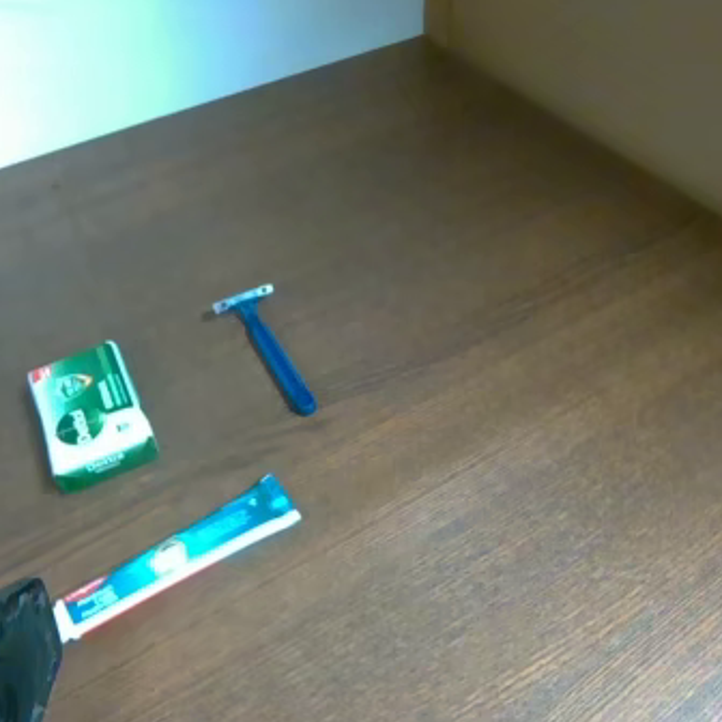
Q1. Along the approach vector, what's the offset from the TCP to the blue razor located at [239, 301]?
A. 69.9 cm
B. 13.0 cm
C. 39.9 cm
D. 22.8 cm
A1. C. 39.9 cm

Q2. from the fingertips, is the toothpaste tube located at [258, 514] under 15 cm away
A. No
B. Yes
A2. A. No

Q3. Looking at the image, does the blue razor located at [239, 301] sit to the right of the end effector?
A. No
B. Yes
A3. A. No

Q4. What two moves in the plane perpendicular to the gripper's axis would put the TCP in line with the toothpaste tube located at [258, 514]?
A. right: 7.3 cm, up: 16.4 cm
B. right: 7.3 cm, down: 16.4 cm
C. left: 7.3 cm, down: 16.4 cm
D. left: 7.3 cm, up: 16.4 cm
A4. C. left: 7.3 cm, down: 16.4 cm

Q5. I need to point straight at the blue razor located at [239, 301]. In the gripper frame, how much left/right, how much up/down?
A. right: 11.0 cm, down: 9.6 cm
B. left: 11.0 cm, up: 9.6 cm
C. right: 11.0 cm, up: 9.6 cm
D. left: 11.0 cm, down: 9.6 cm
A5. D. left: 11.0 cm, down: 9.6 cm

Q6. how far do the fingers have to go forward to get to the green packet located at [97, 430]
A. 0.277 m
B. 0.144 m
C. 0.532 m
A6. A. 0.277 m

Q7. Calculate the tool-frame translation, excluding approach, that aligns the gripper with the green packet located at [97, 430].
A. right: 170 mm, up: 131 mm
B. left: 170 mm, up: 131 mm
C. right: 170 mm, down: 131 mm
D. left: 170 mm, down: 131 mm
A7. D. left: 170 mm, down: 131 mm

